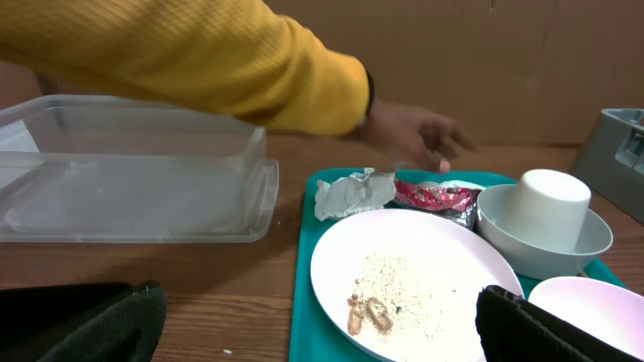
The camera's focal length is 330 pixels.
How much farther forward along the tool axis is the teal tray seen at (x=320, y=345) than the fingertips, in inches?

4.0 inches.

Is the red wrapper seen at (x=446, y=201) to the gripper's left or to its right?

Right.

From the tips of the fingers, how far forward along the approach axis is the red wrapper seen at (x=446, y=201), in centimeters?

25.4 centimeters.

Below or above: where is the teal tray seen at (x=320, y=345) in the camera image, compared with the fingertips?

Below.

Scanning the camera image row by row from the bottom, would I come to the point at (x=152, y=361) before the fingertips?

Yes.

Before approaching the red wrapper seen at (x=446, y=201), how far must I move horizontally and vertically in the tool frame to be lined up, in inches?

5.5 inches to the right, 4.4 inches down.

